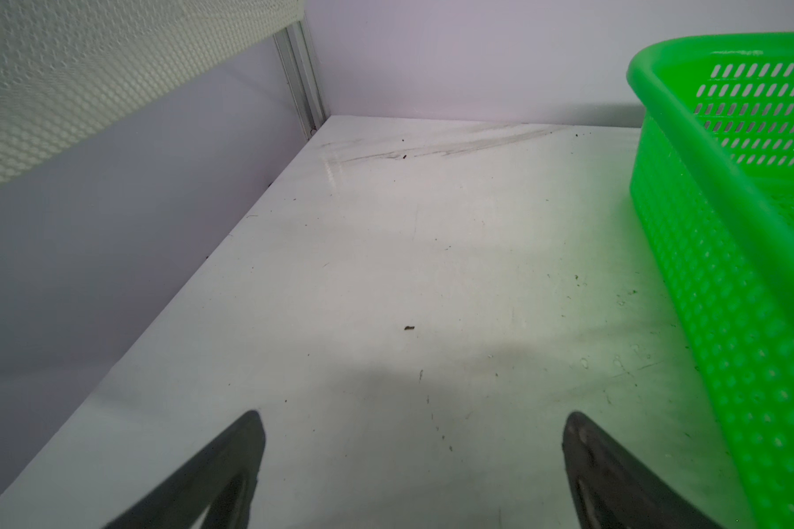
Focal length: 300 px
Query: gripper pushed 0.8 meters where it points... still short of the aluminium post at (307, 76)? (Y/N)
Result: N
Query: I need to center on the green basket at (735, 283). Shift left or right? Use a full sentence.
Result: The green basket at (735, 283) is positioned to the gripper's right.
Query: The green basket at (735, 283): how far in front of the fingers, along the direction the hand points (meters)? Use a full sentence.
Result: Projected onto the approach axis, the distance from the fingertips to the green basket at (735, 283) comes to 0.051 meters.
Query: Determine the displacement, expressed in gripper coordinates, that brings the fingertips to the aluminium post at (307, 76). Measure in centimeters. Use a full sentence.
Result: The fingertips will meet the aluminium post at (307, 76) after a gripper-frame move of 13.9 centimeters left, 11.4 centimeters up and 39.5 centimeters forward.
